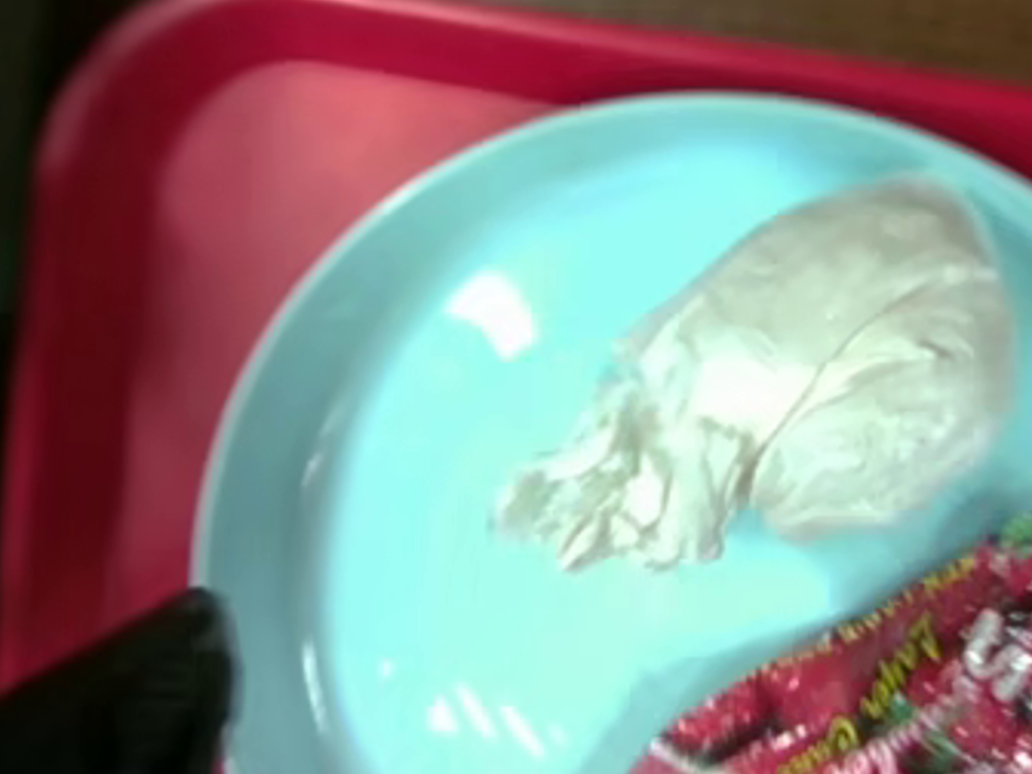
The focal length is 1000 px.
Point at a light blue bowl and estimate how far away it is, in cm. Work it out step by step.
Location: (471, 677)
Edge pixels: (670, 97), (771, 653)
Size in pixels = sqrt((771 - 670)**2 + (653 - 97)**2) = 565 px
True size ~ 9.6 cm
Distance from the camera = focal length * true size / size in pixels = 1000 * 9.6 / 565 = 17.0 cm
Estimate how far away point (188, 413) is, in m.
0.20
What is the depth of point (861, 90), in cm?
15.6
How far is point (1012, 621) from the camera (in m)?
0.16
